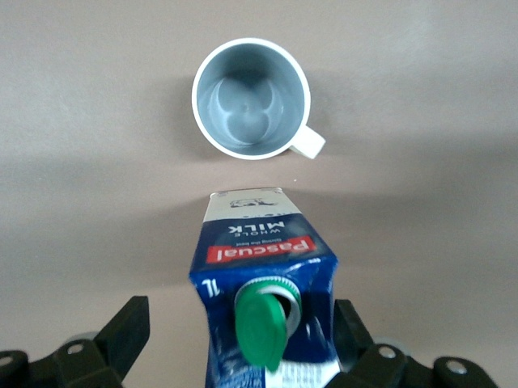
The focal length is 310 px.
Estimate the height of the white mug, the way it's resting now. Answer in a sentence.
In this pose, the height of the white mug is 92 mm.
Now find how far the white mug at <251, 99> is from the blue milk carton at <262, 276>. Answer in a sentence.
A straight line from the blue milk carton at <262, 276> to the white mug at <251, 99> would be 211 mm long.
